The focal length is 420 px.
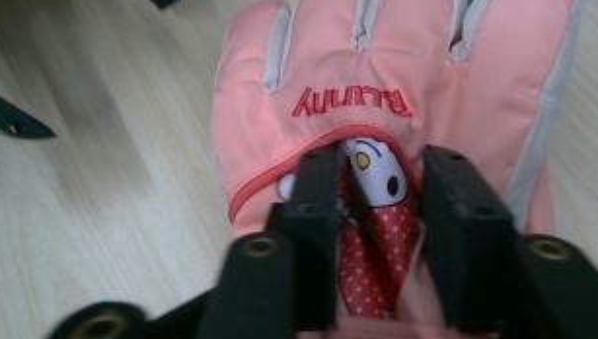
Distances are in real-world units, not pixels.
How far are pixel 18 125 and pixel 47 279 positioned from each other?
6.3 centimetres

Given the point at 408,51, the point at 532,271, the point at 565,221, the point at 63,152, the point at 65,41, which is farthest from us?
the point at 65,41

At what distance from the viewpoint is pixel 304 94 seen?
0.119 metres

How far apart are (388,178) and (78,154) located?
5.86 inches

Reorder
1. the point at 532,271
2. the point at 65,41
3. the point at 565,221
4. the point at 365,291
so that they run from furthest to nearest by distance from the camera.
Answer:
the point at 65,41, the point at 565,221, the point at 365,291, the point at 532,271

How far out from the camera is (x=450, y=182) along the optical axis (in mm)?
84

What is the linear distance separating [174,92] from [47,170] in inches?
2.48

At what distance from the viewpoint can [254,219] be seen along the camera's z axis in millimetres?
116

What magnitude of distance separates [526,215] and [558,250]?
62 mm

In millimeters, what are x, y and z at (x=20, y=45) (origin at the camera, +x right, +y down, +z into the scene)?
(-137, -61, 218)

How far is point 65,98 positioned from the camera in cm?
20.5

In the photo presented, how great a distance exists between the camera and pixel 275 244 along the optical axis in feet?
0.232

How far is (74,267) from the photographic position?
179 mm

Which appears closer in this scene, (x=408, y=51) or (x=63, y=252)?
(x=408, y=51)

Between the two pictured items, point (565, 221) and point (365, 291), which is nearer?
point (365, 291)

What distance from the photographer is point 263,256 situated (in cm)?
6.8

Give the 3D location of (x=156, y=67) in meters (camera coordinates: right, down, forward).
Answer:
(-0.067, -0.049, 0.206)

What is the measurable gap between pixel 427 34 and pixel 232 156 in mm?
67

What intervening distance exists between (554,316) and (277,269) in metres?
0.038

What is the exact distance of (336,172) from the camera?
9.0cm

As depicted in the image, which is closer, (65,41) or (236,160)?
(236,160)

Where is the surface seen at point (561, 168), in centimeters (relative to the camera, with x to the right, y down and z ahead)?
(11.2, 0.0, 17.0)

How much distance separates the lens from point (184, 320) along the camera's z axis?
0.064 metres
